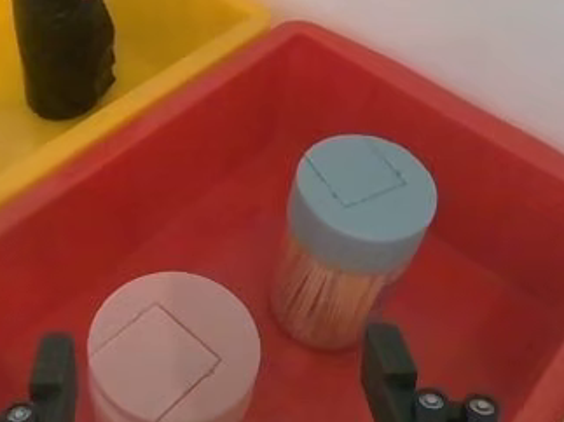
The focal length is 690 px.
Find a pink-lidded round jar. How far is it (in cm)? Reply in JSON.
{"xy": [173, 351], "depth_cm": 19.3}
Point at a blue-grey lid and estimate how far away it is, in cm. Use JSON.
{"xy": [364, 194], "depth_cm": 23.6}
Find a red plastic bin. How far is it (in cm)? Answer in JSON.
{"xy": [538, 255], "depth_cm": 29.7}
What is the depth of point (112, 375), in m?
0.187
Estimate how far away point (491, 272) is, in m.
0.316
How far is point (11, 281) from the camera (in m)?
0.252
